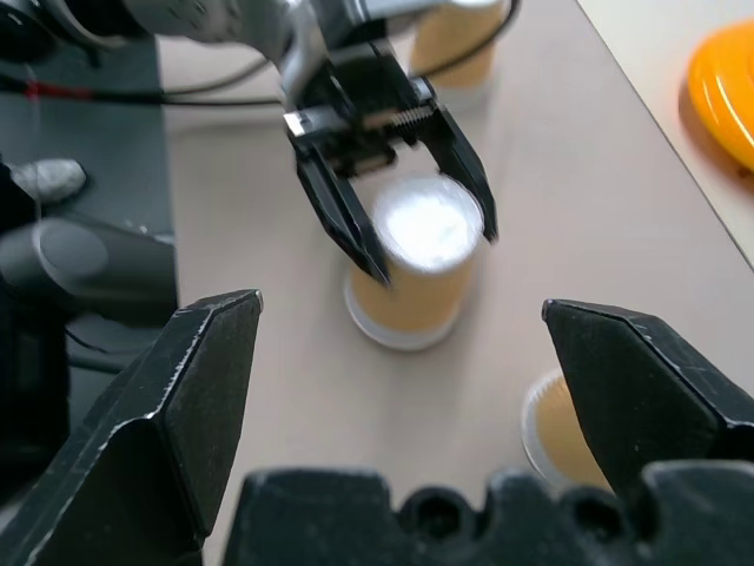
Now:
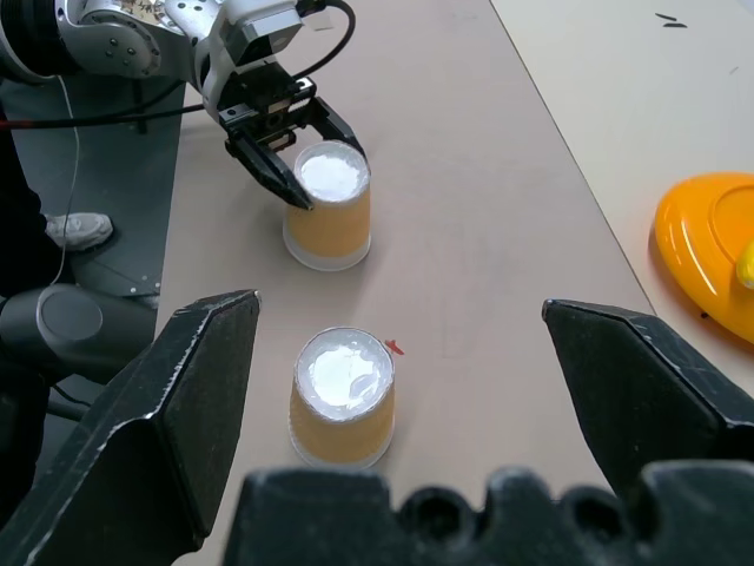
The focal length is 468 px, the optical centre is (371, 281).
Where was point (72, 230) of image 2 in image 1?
[42, 180]
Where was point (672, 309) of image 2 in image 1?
[709, 173]
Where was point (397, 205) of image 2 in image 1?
hidden
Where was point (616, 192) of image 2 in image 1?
[640, 60]
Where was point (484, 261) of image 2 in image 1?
[512, 141]
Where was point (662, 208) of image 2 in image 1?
[694, 68]
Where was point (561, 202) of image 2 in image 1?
[583, 74]
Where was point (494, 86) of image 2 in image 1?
out of view
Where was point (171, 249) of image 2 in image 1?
[177, 157]
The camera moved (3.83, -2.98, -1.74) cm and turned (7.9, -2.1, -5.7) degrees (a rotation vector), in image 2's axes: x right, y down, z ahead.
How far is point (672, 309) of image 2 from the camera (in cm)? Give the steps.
In image 1: (709, 173)
Lens distortion: small
With the camera's turn undone = (709, 173) rotated by (-7.9, 2.1, 5.7) degrees = (736, 272)
Shift in x = 736 - 672 = 64 px
Pixels from centre = 736 - 371 = 365 px
Depth = (focal length · move right - pixels from centre · move ahead) / shift = (468 · 3.83 - 365 · (-1.74)) / 64 = (1792.44 - (-635.1)) / 64 = 2427.54 / 64 = 37.9 cm
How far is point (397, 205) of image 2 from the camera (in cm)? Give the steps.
In image 1: hidden, so can't triangulate
Depth ≈ 41.9 cm
